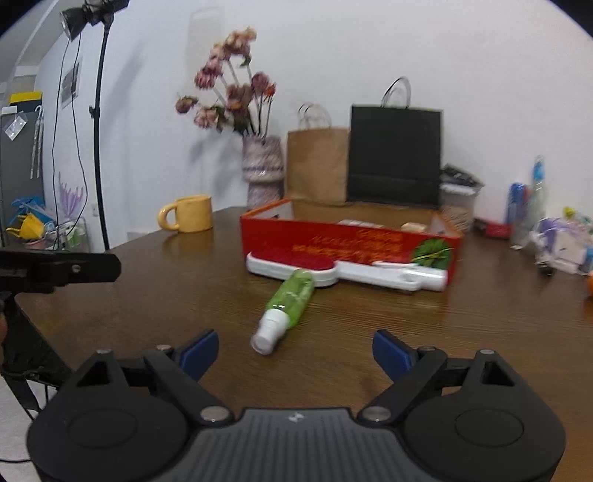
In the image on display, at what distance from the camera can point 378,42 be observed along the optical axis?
61.5 cm

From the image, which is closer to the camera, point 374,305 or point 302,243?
point 374,305

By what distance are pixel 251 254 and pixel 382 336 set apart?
285mm

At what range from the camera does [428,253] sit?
34.7cm

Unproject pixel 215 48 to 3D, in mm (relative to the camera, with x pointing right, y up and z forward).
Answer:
(-240, 642, 592)

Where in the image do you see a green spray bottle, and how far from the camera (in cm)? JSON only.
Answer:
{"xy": [292, 293], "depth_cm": 28.4}

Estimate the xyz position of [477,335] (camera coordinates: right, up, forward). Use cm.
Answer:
(19.0, -7.1, 24.0)

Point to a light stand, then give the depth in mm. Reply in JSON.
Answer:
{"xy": [95, 111], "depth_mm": 685}

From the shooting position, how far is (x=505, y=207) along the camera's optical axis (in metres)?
0.656

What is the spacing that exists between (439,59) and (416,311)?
0.788 meters

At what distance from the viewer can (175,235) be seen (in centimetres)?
61.0

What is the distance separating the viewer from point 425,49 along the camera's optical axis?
571 mm

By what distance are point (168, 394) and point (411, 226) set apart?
0.534 m

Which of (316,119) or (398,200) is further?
(316,119)

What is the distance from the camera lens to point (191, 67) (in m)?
0.863

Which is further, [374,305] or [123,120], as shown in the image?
[123,120]

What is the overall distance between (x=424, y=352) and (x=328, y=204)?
0.529m

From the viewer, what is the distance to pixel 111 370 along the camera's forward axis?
0.068 m

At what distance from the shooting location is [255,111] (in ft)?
2.580

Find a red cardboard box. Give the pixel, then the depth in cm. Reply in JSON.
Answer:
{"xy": [348, 244], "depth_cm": 37.8}
